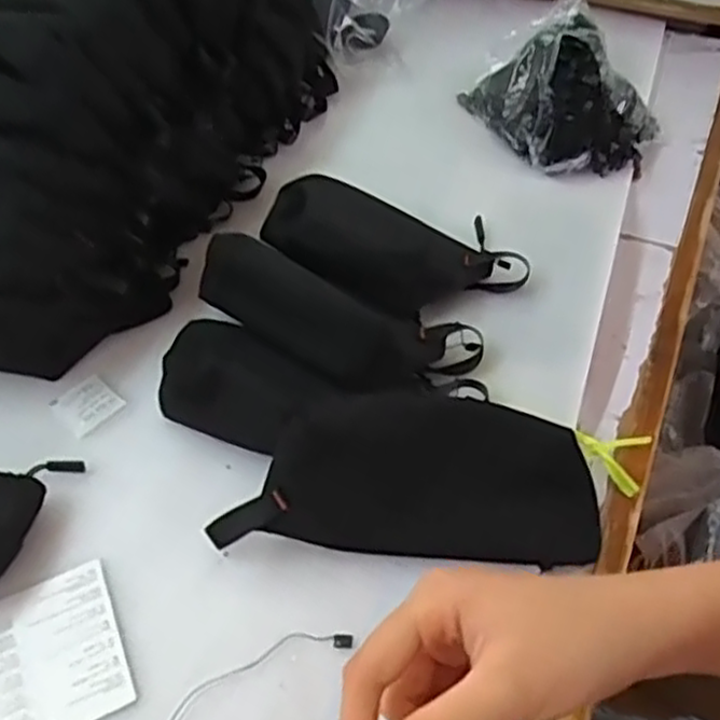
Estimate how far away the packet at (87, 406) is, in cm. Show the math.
Edge pixels: (63, 424), (111, 388)
Physical size: about 4.2 cm
Size in the image = sqrt((111 - 63)^2 + (424 - 388)^2) = 60 px
Focal length: about 770 px
Depth = focal length * physical size / size in the image = 770 * 4.2 / 60 = 53.9 cm
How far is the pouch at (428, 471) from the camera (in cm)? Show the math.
Edge pixels: (206, 526), (599, 551)
Physical size: about 23.1 cm
Size in the image = sqrt((599 - 206)^2 + (551 - 526)^2) = 394 px
Depth = focal length * physical size / size in the image = 770 * 23.1 / 394 = 45.1 cm
